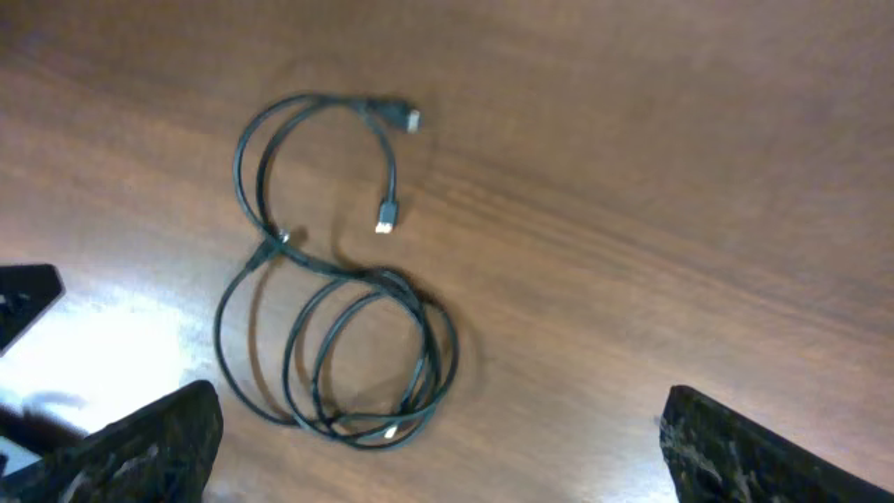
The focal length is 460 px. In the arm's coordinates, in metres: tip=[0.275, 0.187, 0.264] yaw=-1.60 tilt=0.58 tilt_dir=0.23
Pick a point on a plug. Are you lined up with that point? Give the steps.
Plug: pixel (386, 224)
Going straight down, the gripper lands at: (500, 337)
Error right in the image ~ -0.093 m
Error up in the image ~ 0.091 m
Image right, in the arm's axes = (cos(yaw), sin(yaw)) = (cos(-1.60), sin(-1.60)) = (-0.029, -1.000)
Image up, in the arm's axes = (-sin(yaw), cos(yaw)) = (1.000, -0.029)
Move = error right * image right + error up * image up = -0.093 * (-0.029, -1.000) + 0.091 * (1.000, -0.029) = (0.094, 0.090) m
Target = tip + move = (0.275, 0.187) + (0.094, 0.090) = (0.369, 0.277) m
Distance to move = sqrt(0.094**2 + 0.090**2) = 0.130 m
Lined up (within 0.02 m)? 0.130 >= 0.02, so no
